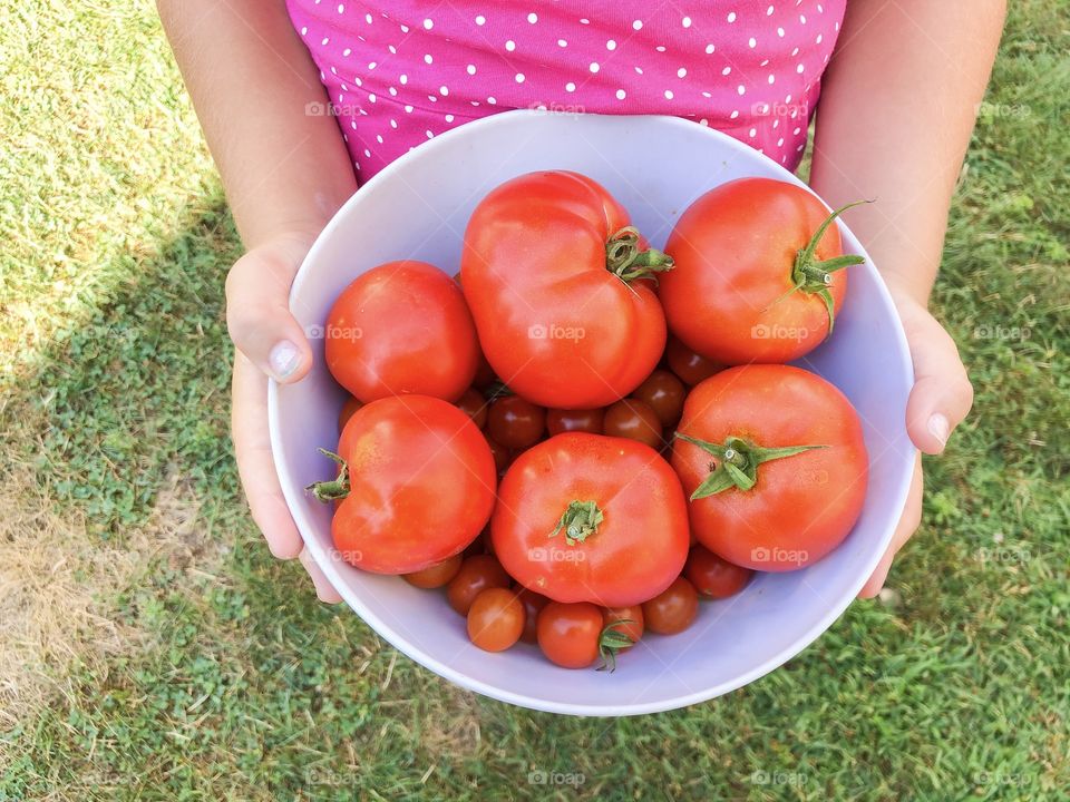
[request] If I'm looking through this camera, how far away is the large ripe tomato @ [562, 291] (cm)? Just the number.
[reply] 46.0
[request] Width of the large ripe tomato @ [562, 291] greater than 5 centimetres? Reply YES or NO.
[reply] YES
